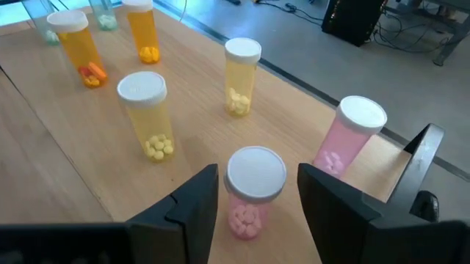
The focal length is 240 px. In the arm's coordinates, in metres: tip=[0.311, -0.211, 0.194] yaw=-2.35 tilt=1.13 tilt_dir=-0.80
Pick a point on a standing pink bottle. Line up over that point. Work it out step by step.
Standing pink bottle: at (253, 192)
Spot straight below the gripper: (262, 172)
Error right in the image ≈ -0.005 m
Error up in the image ≈ -0.012 m
Image right, in the arm's axes = (cos(yaw), sin(yaw)) = (cos(-2.35), sin(-2.35)) = (-0.703, -0.711)
Image up, in the arm's axes = (-sin(yaw), cos(yaw)) = (0.711, -0.703)
Move = error right · image right + error up · image up = -0.005 · (-0.703, -0.711) + (-0.012) · (0.711, -0.703) = (-0.005, 0.012) m
Goal = tip + move = (0.311, -0.211) + (-0.005, 0.012) = (0.306, -0.199) m
Distance to move = √((-0.005)² + 0.012²) = 0.013 m
Lined up before moving (within 0.02 m)? 0.013 < 0.02, so yes
